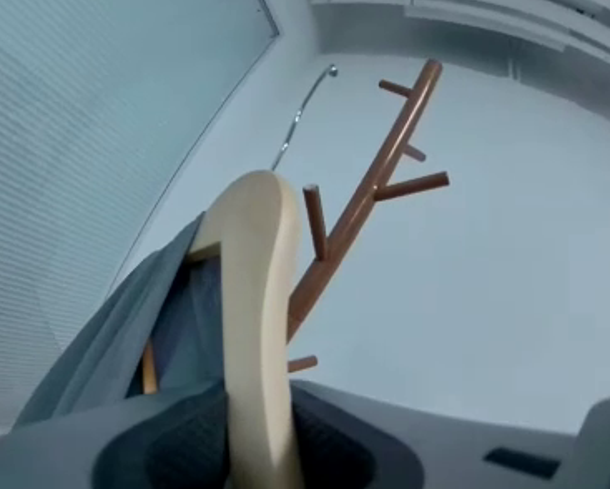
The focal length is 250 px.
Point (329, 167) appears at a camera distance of 100.1 cm.
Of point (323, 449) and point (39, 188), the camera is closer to point (323, 449).
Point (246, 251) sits 10.4 cm from the camera.
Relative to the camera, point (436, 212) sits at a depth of 85.3 cm.
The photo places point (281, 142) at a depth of 109.8 cm.
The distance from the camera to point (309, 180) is 99.9 cm.
